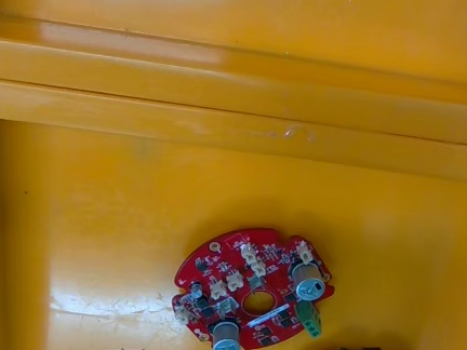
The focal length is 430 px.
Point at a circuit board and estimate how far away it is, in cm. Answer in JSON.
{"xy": [221, 277], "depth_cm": 24.3}
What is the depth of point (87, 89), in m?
0.159
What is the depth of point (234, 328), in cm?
25.3
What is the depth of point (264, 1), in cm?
21.1
